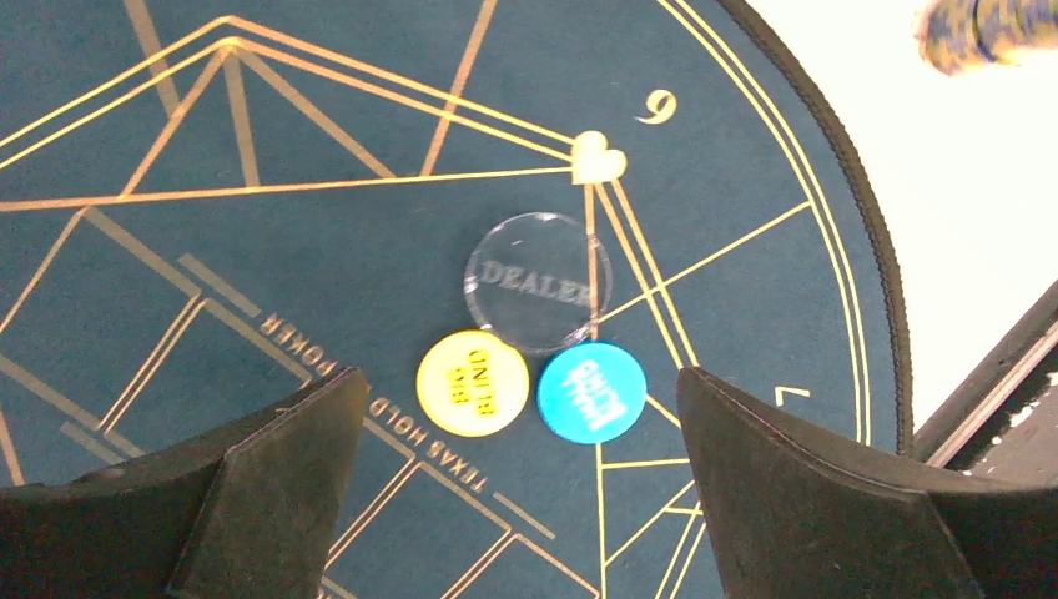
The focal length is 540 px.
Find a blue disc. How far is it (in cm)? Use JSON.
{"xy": [593, 381], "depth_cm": 24.9}
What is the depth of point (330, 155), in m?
0.228
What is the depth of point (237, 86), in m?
0.220
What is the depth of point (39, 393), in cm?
25.3
